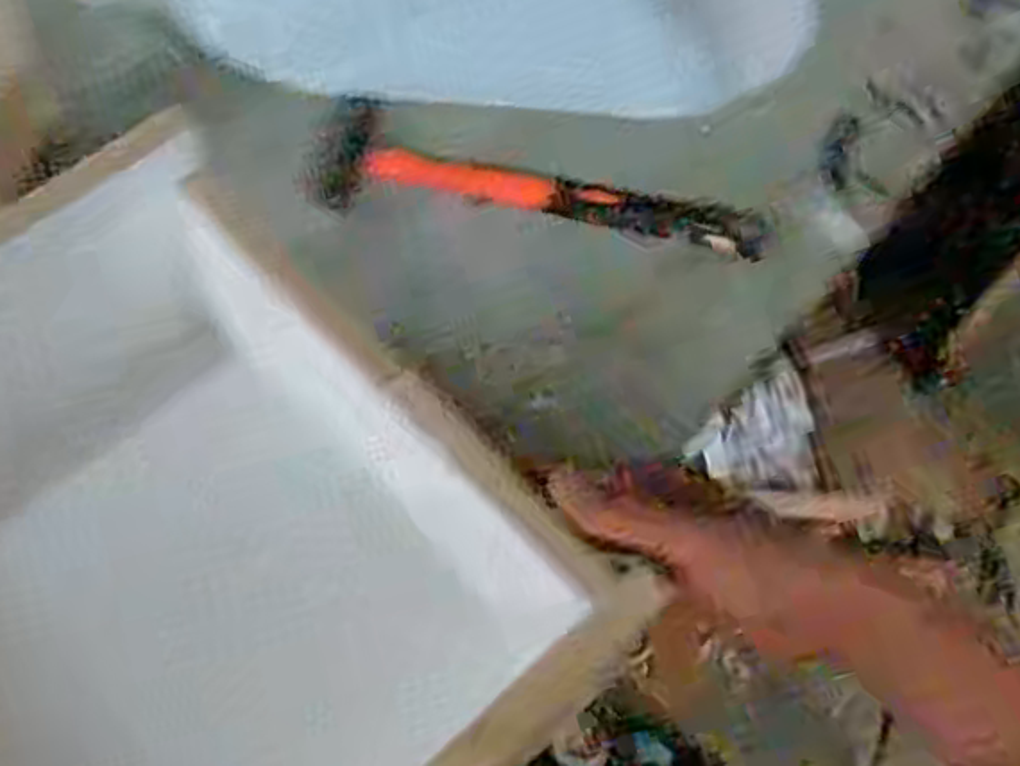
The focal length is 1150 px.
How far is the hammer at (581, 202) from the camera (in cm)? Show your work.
Edges: (313, 165), (767, 224)
True size across the view: about 29.4 cm
Size in the image = sqrt((767 - 313)^2 + (224 - 165)^2) = 458 px
Distance = focal length * true size / size in the image = 1150 * 29.4 / 458 = 73.8 cm
